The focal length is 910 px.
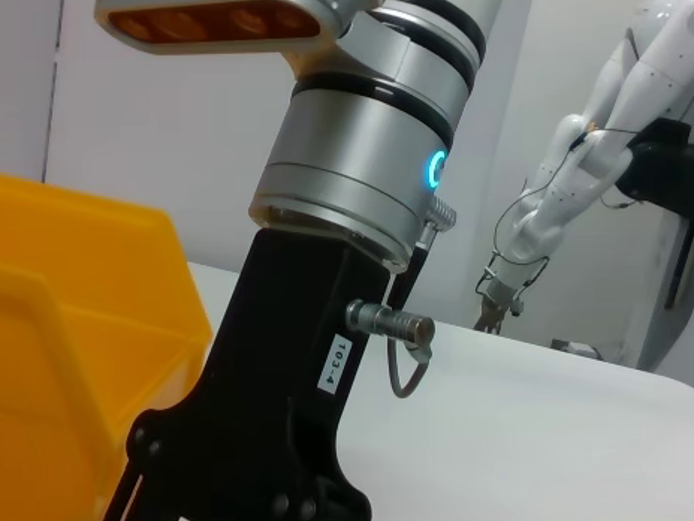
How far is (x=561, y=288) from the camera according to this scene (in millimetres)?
2692

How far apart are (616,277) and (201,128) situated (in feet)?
6.714

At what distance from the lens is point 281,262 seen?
300 mm

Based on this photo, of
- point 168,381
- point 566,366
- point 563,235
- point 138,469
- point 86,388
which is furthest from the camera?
point 563,235

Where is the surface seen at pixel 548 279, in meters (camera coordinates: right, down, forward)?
(0.583, 0.054, 2.693)

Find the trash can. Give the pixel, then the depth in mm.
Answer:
(9, 345), 350 mm

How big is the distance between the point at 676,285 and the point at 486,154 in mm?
1389

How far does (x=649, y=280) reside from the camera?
213.9 centimetres

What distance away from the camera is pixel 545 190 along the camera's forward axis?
198.1 centimetres

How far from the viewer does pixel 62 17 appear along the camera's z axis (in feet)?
2.686

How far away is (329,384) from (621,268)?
248.7 cm

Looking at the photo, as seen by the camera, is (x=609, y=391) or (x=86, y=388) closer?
(x=86, y=388)

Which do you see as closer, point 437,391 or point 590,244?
point 437,391

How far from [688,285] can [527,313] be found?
72.6 cm

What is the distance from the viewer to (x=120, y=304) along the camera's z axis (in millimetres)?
478

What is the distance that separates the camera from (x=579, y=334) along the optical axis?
8.877ft

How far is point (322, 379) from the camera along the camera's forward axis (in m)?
0.287

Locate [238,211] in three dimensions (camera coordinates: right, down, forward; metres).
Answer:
(-0.101, -0.045, 0.845)
